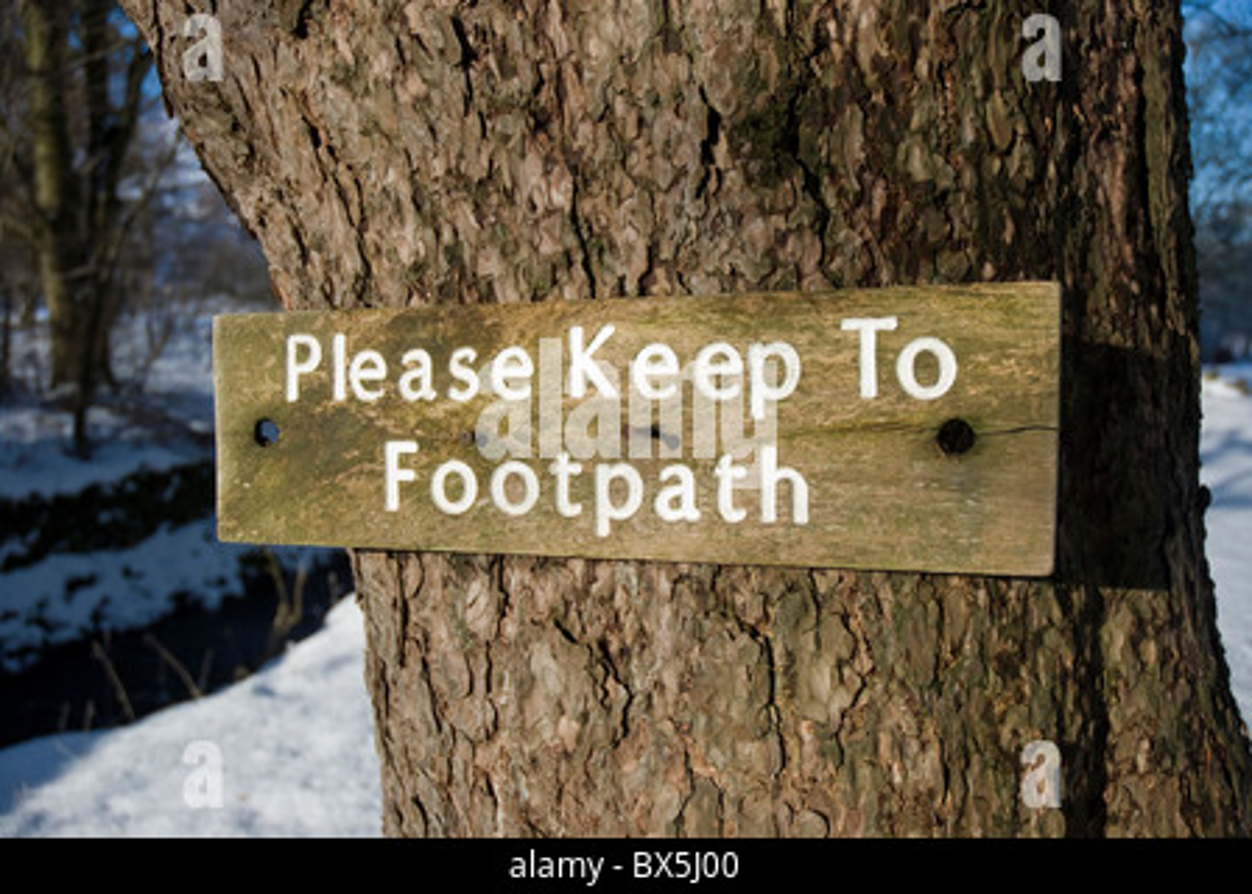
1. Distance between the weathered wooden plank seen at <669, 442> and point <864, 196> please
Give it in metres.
0.185 m
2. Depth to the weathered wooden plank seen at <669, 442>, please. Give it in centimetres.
74.7 cm
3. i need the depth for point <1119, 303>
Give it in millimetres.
806 mm
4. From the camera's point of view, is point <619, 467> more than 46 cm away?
Yes
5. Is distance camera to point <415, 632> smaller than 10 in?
No
